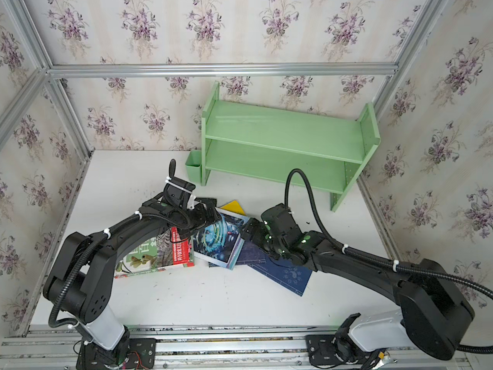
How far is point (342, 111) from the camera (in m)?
1.152
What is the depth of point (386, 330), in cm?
54.1
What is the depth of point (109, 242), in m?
0.495
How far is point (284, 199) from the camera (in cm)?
79.2
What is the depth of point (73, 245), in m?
0.470
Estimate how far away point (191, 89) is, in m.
1.089
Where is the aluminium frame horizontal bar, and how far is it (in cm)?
(166, 70), 101.8 cm
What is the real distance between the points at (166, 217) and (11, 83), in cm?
63.1
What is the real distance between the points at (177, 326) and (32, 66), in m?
0.929
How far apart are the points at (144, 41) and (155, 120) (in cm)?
31.5
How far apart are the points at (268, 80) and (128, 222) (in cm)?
78.3
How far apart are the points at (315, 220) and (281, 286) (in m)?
0.341
